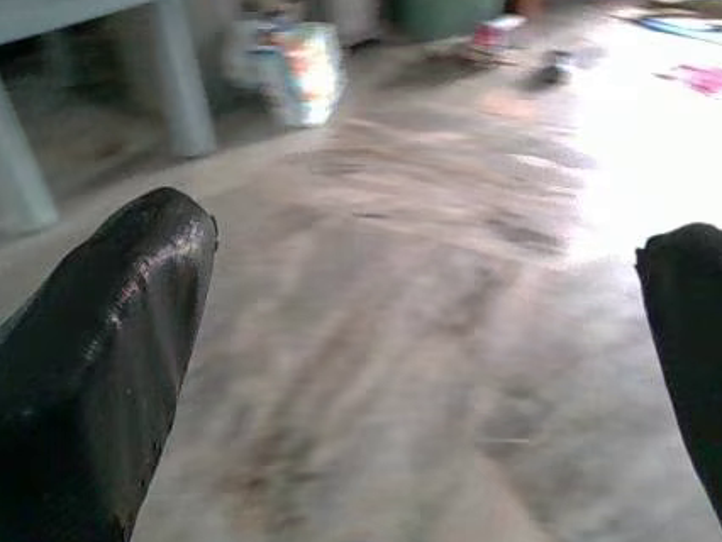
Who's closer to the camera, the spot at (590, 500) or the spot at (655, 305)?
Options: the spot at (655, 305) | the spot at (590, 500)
the spot at (655, 305)
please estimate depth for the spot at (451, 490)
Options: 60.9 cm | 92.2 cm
92.2 cm
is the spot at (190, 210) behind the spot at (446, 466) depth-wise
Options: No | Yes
No
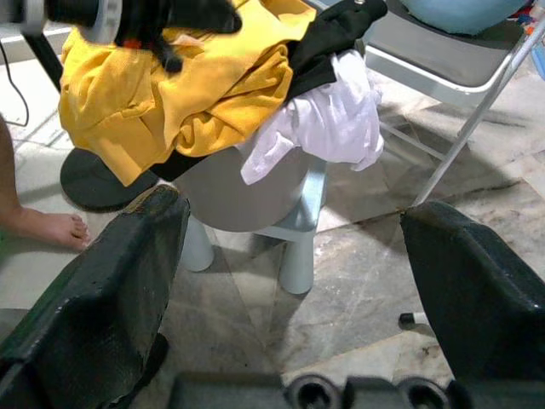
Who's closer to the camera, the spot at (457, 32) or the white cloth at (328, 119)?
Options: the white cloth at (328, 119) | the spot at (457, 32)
the white cloth at (328, 119)
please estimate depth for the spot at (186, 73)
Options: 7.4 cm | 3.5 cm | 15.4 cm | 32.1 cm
32.1 cm
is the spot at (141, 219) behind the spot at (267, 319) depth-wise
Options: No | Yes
No
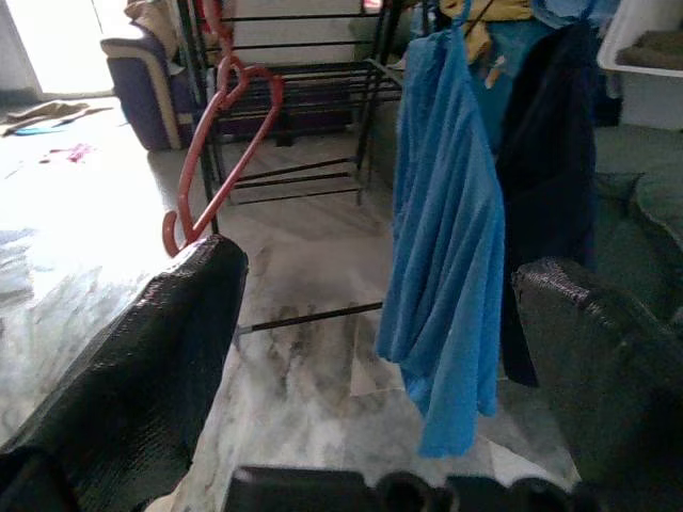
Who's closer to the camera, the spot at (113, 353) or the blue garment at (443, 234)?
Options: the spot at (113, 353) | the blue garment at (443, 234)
the spot at (113, 353)
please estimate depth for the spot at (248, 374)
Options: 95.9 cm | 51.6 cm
95.9 cm
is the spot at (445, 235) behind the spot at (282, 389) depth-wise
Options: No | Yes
No
